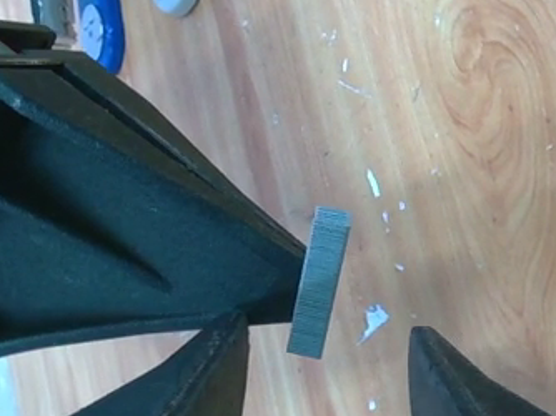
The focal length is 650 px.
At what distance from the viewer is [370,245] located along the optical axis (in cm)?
19.9

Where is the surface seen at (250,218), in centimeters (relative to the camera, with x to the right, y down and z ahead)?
(-0.6, 0.3, 14.4)

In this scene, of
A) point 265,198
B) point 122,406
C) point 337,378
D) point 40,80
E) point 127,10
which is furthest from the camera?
point 127,10

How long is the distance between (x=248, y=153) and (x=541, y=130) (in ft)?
0.412

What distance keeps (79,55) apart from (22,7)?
34.4cm

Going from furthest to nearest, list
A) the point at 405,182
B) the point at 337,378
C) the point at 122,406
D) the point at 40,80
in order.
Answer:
the point at 337,378
the point at 405,182
the point at 40,80
the point at 122,406

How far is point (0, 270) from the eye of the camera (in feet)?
0.493

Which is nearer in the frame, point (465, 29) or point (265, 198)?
point (465, 29)

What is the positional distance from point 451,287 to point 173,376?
0.311 ft

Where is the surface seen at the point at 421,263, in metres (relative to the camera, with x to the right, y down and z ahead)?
(0.041, 0.016, 0.182)

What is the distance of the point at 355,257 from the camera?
0.206 m

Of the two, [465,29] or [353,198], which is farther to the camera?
[353,198]

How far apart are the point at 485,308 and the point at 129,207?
92 mm

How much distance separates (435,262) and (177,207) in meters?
0.077

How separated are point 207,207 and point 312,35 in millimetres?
98

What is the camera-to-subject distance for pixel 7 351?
0.489ft

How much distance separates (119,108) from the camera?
0.510 feet

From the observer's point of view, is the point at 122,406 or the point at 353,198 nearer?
the point at 122,406

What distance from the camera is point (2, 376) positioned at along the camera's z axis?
58.2 cm

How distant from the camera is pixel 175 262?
5.69 inches

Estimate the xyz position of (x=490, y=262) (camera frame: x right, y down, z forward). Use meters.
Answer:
(0.055, 0.014, 0.163)

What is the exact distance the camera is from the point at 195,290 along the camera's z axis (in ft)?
0.478

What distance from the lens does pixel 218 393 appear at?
0.361 feet
